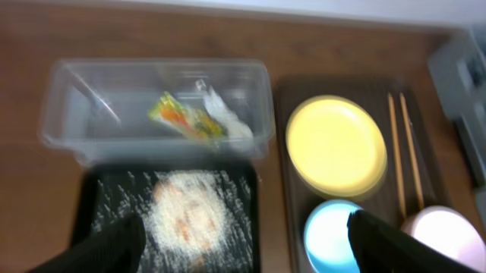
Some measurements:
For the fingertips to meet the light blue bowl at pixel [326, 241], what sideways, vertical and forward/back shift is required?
right: 13.5 cm, down: 26.0 cm and forward: 21.7 cm
